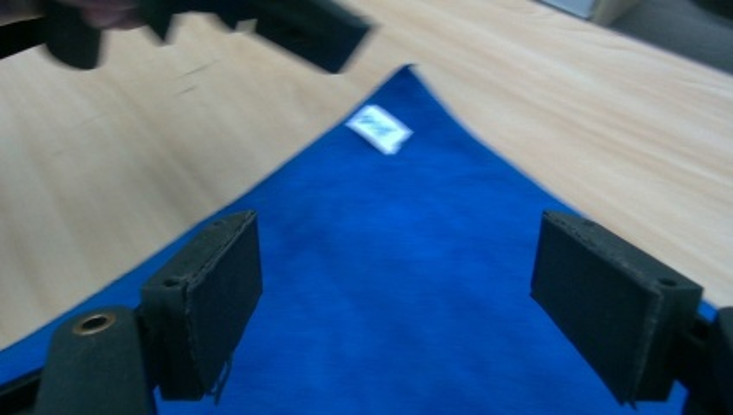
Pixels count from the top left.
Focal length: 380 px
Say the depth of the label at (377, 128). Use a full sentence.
Seen from the camera, the label at (377, 128) lies at a depth of 248 mm.
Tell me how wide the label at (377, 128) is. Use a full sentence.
For the label at (377, 128), the width is 22 mm.
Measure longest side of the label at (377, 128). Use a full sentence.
At full length, the label at (377, 128) measures close to 36 mm.
